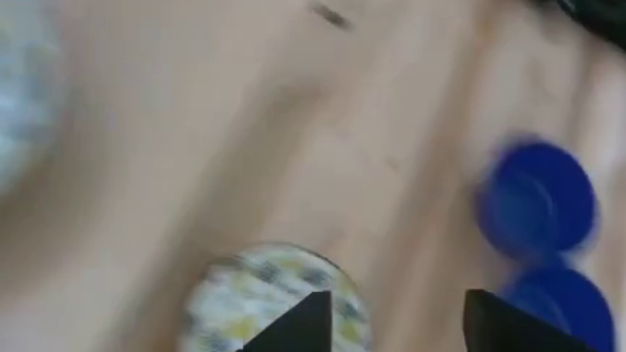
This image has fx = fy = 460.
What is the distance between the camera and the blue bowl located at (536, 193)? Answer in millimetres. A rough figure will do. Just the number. 473
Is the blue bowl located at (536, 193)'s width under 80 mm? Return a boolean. false
